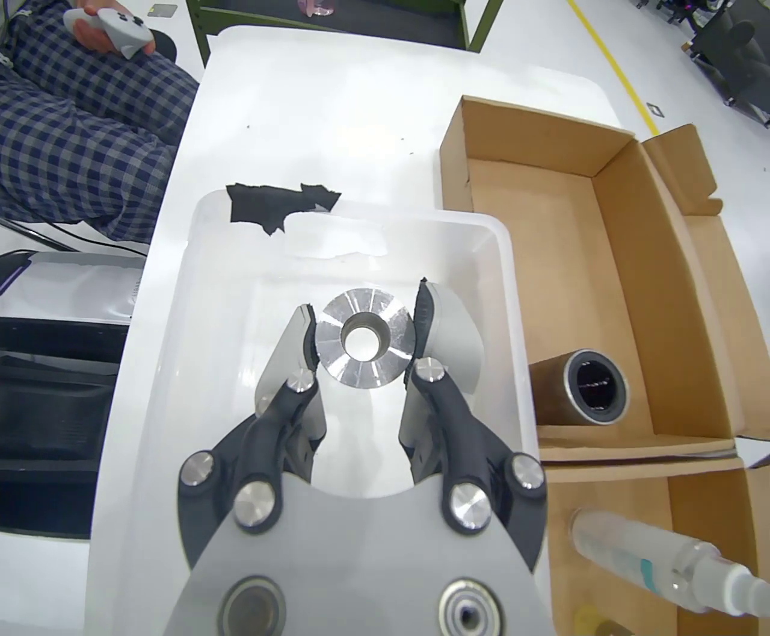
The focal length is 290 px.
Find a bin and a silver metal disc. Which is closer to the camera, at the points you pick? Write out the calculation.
Bin: at (499, 253), depth ~ 18.2 cm
Silver metal disc: at (336, 346), depth ~ 11.1 cm
Comparison: 11.1 < 18.2
Closer: silver metal disc
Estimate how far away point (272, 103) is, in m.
0.333
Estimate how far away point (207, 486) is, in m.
0.065
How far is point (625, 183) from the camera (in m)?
0.304
